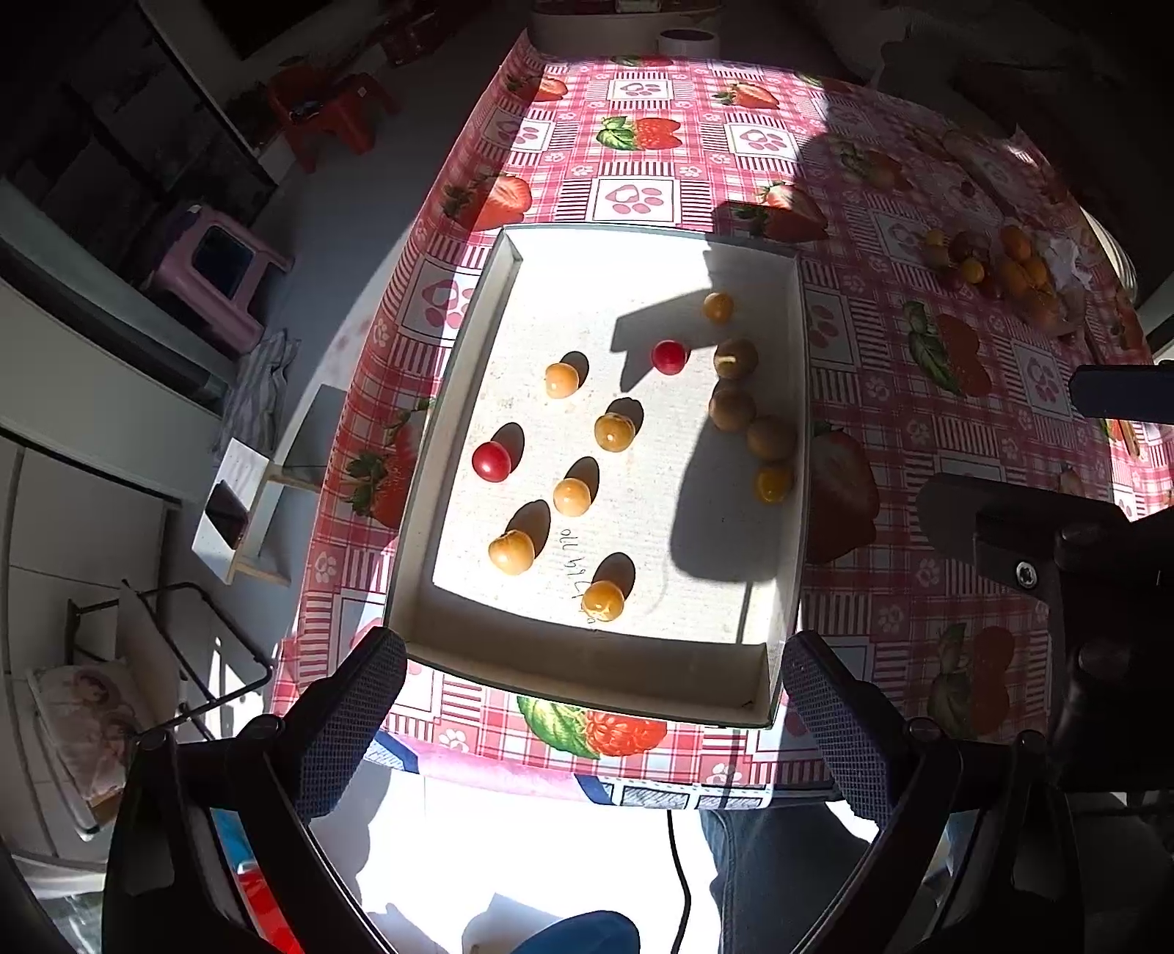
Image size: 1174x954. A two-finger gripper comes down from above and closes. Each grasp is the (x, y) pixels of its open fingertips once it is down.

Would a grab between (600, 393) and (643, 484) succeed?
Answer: Yes

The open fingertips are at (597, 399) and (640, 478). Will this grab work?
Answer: Yes

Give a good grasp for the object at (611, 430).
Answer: [[577, 445], [652, 433]]

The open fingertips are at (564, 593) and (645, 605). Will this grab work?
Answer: Yes

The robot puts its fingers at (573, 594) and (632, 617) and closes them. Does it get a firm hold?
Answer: Yes

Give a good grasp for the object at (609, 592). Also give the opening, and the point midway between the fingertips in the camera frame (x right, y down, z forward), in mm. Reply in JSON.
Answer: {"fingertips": [[596, 640], [610, 561]], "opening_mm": 43, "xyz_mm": [6, 53, 234]}

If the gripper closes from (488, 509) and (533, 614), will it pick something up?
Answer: Yes

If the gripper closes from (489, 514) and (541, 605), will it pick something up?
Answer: Yes

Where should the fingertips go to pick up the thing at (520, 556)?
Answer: [[503, 593], [535, 518]]

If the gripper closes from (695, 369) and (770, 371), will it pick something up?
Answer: Yes

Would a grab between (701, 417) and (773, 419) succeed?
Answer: No

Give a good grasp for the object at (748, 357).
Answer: [[696, 355], [768, 382]]

